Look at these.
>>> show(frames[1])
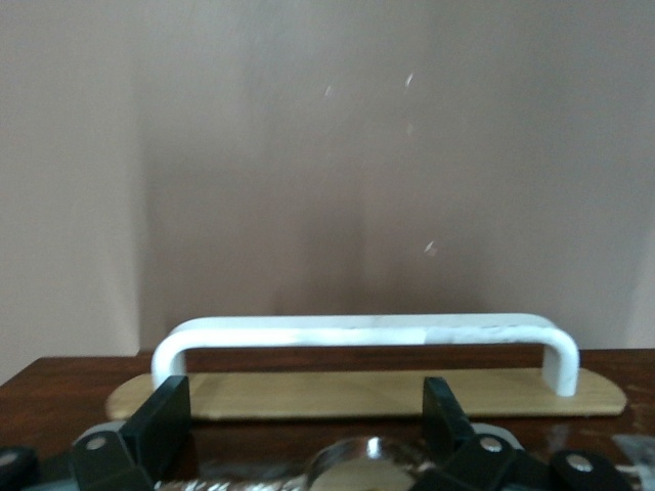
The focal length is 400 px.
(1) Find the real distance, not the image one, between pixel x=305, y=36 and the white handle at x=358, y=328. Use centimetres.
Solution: Estimated: 20.4 cm.
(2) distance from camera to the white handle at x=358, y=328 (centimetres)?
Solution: Approximately 15.8 cm.
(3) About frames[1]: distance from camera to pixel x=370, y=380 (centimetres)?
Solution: The depth is 18.1 cm.
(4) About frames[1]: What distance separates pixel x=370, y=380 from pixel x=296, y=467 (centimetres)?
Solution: 5.3 cm or so.
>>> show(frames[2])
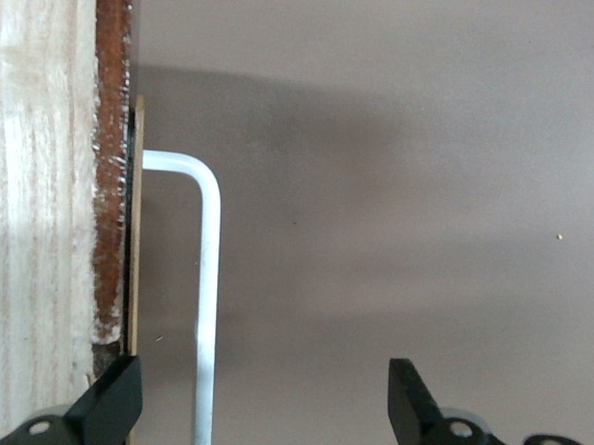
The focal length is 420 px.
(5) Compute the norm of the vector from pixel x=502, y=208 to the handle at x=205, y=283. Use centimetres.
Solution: The distance is about 25.7 cm.
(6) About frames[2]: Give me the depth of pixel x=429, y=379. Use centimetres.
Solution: 35.9 cm, roughly.
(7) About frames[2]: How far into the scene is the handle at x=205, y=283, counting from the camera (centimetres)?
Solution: About 30.8 cm from the camera.
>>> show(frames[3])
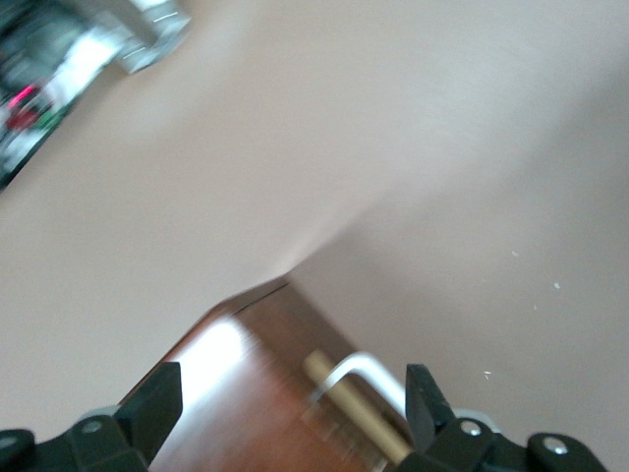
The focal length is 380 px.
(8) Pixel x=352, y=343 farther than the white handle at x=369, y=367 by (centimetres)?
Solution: Just about 15.6 cm.
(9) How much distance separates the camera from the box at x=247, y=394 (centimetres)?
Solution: Estimated at 23.3 cm.
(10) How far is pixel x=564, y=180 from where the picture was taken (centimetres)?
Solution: It's about 40.3 cm away.
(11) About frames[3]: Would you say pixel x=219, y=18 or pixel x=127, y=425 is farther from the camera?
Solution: I'd go with pixel x=219, y=18.
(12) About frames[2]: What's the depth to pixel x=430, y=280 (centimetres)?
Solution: That's 35.3 cm.
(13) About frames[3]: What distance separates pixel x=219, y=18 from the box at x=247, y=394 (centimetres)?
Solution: About 43.4 cm.
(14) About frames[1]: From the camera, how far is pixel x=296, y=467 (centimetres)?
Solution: It's 14.3 cm away.
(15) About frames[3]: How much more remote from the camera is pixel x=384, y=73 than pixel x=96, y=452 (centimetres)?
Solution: It's 33.7 cm farther away.
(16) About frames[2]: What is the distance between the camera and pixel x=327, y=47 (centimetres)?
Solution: Estimated at 31.9 cm.
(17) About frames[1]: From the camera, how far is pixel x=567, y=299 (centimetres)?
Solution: 31.6 cm or so.
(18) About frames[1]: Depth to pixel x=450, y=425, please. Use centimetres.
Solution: Estimated at 11.7 cm.
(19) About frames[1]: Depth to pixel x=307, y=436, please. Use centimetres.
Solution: Estimated at 15.6 cm.
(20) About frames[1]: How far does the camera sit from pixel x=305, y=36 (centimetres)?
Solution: Estimated at 26.2 cm.
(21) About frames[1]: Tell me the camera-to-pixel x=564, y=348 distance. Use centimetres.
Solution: About 16.3 cm.
